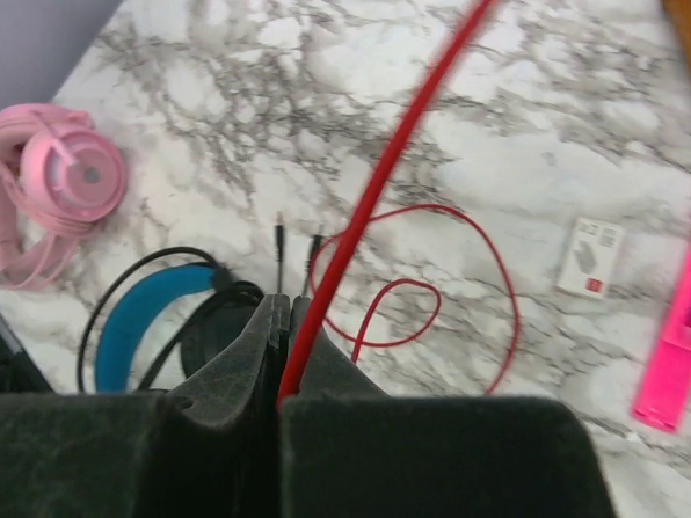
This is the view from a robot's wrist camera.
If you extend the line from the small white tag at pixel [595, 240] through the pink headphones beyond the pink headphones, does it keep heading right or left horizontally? Left.
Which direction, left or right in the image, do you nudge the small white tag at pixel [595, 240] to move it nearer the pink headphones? Left.
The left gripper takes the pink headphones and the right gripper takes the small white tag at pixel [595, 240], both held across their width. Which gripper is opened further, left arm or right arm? Left arm.
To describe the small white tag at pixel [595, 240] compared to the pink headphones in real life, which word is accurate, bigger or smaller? Smaller.
